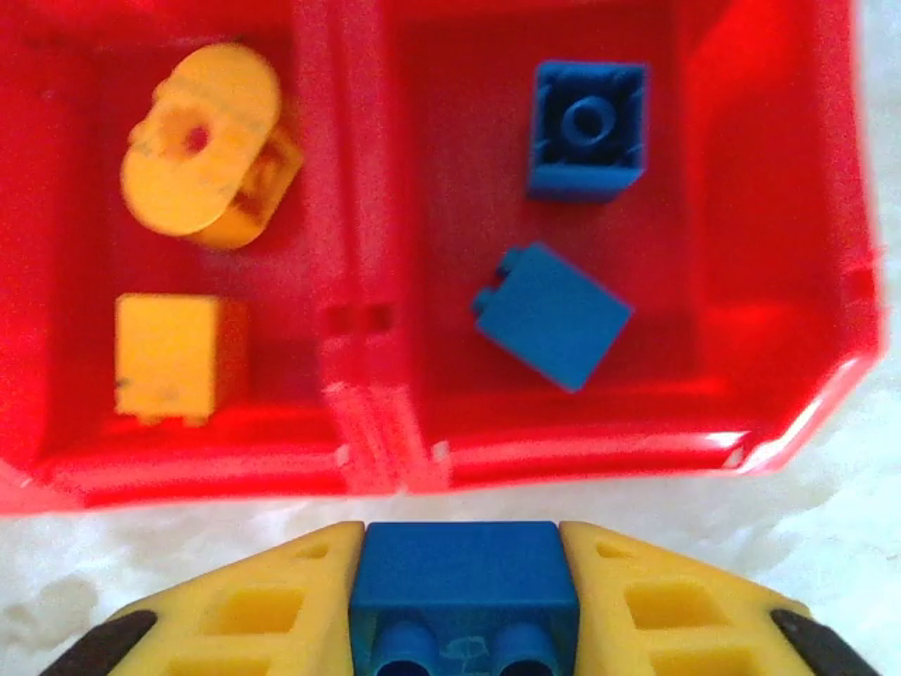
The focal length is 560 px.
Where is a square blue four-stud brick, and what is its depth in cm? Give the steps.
Pixel: (452, 599)
Opposite edges: (351, 599), (576, 599)
Apparent size = 576 - 351 = 225 px
Actual size ~ 3.1 cm
Distance = focal length * actual size / apparent size = 560 * 3.1 / 225 = 7.7 cm
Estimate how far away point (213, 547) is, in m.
0.218
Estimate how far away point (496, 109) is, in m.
0.206
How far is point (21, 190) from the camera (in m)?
0.172
